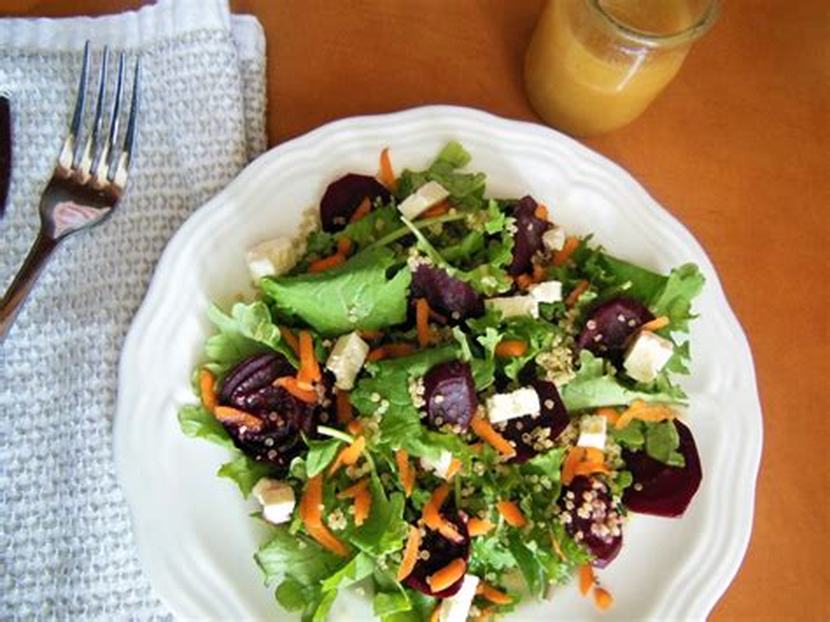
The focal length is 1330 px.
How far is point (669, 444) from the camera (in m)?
0.477
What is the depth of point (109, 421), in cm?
47.4
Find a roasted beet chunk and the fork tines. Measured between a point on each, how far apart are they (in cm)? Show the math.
Roasted beet chunk: at (267, 410), depth ≈ 45.8 cm
Fork tines: at (98, 148), depth ≈ 49.4 cm
Gap across the image ≈ 11.6 cm
Depth gap = 49.4 - 45.8 = 3.6 cm
Total distance = sqrt(gap across the image^2 + depth gap^2) = sqrt(11.6^2 + 3.6^2) = 12.1 cm
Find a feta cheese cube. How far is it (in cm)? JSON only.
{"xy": [512, 405], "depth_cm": 45.8}
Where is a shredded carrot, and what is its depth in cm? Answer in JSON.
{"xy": [645, 414], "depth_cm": 47.5}
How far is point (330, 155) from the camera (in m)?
0.491
